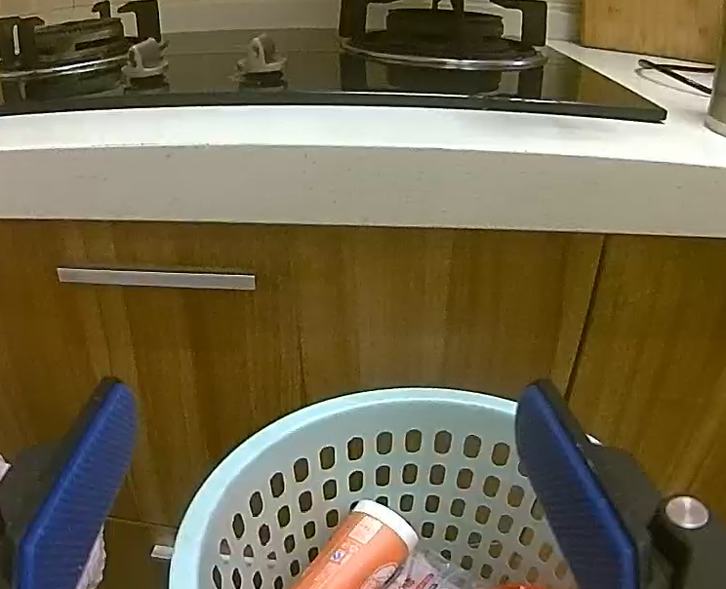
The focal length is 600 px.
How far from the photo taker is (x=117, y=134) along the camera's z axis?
345 millimetres

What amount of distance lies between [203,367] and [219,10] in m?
0.627

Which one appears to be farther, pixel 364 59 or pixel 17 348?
pixel 364 59

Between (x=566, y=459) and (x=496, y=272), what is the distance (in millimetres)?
296

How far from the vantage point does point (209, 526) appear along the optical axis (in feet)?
0.995

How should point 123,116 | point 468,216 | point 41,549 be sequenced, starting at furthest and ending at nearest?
point 123,116
point 468,216
point 41,549

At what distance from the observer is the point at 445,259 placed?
1.250ft

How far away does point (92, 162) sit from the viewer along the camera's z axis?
0.334 meters

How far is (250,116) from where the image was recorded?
376 mm

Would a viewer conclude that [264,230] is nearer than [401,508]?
Yes

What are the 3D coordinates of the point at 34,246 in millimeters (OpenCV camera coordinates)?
(-233, -31, 381)

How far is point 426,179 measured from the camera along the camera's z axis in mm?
337

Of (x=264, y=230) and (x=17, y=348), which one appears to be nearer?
(x=264, y=230)

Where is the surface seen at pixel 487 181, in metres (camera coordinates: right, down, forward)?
(0.072, -0.064, 0.337)

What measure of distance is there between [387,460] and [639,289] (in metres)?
0.214

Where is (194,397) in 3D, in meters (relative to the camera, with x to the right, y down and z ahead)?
(-0.130, 0.082, 0.451)

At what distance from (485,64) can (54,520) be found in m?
0.517

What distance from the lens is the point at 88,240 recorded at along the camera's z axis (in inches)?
14.92

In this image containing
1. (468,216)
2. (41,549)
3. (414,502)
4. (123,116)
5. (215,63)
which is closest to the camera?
(41,549)

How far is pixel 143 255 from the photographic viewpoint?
0.385 metres

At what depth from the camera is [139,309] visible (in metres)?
0.409

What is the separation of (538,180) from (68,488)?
0.307 m

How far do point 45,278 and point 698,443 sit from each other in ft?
1.848
